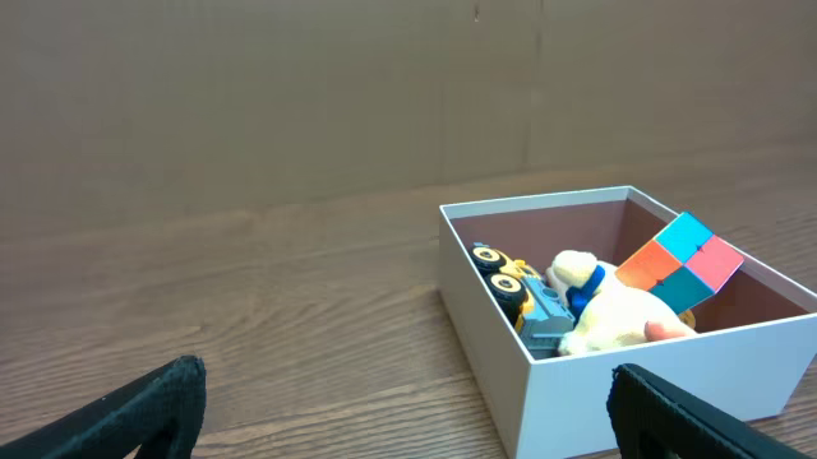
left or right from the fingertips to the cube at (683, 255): right
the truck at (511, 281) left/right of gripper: right
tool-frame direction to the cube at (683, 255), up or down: down
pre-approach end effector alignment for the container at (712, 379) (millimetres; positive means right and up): (175, -109)
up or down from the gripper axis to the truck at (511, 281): down
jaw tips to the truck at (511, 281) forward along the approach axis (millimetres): 191
